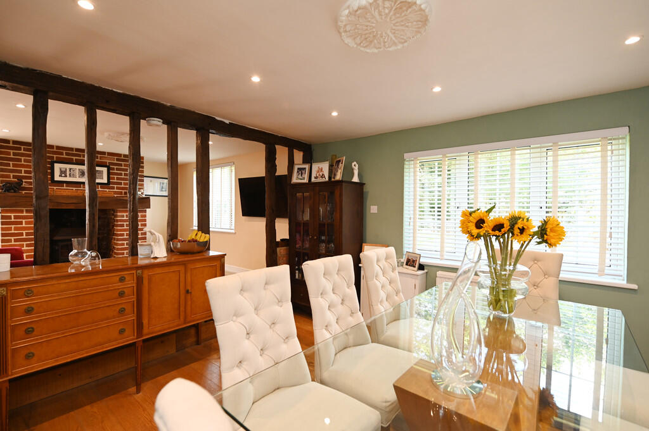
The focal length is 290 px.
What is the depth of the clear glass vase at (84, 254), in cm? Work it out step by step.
Endpoints: (68, 256), (100, 256)
True size ≈ 22.7 cm
Size in the image = 100 - 68 = 32 px
Distance = focal length * true size / size in the image = 290 * 22.7 / 32 = 205.7 cm
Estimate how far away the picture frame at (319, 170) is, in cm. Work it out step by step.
Endpoints: (320, 162), (320, 181)
True size ≈ 26.4 cm
Size in the image = 181 - 162 = 19 px
Distance = focal length * true size / size in the image = 290 * 26.4 / 19 = 402.9 cm
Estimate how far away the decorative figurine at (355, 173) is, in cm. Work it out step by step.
Endpoints: (355, 161), (355, 182)
True size ≈ 27.0 cm
Size in the image = 182 - 161 = 21 px
Distance = focal length * true size / size in the image = 290 * 27.0 / 21 = 372.9 cm
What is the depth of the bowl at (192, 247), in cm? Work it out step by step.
Endpoints: (171, 246), (208, 248)
True size ≈ 34.1 cm
Size in the image = sqrt((208 - 171)^2 + (248 - 246)^2) = 37 px
Distance = focal length * true size / size in the image = 290 * 34.1 / 37 = 267.3 cm
